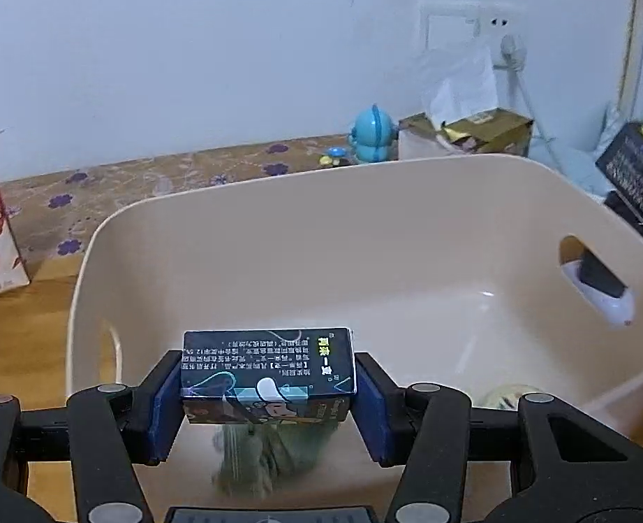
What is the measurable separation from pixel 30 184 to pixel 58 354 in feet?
1.068

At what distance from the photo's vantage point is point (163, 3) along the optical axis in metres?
0.525

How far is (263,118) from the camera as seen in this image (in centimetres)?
64.2

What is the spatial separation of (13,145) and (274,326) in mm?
445

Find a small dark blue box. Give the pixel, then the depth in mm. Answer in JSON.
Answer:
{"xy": [266, 365], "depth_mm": 137}

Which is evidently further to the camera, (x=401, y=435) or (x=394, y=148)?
(x=394, y=148)

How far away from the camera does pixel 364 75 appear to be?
0.643 m

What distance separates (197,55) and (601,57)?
0.628 m

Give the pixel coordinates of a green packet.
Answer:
(262,457)

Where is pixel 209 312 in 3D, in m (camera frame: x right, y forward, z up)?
(-0.078, 0.359, -0.036)

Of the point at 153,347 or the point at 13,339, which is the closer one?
the point at 153,347

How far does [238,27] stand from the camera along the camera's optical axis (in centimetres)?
56.6

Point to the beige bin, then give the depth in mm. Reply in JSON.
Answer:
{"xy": [410, 201], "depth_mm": 356}

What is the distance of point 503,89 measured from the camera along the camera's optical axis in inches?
27.72

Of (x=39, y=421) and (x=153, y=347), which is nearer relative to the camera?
(x=39, y=421)

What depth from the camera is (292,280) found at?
0.364 metres

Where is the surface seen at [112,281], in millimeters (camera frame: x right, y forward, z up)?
(-121, 286, -12)

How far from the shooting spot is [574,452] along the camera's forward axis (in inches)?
3.38

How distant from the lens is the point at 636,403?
0.662 feet

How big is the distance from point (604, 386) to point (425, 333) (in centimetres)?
13.7
